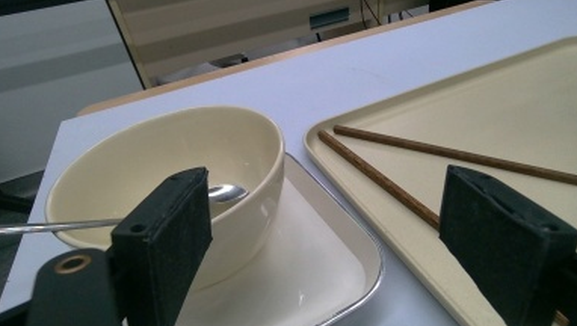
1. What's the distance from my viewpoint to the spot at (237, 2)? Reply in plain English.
Roughly 54.1 in.
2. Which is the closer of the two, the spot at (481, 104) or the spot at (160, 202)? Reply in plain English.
The spot at (160, 202).
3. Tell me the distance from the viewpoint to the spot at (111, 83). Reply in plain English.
Approximately 50.9 in.
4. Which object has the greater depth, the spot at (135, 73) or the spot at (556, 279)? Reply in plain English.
Farther: the spot at (135, 73)
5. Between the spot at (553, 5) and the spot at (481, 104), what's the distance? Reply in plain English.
The distance is about 14.8 in.
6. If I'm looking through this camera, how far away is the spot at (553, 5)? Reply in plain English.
20.3 in from the camera.
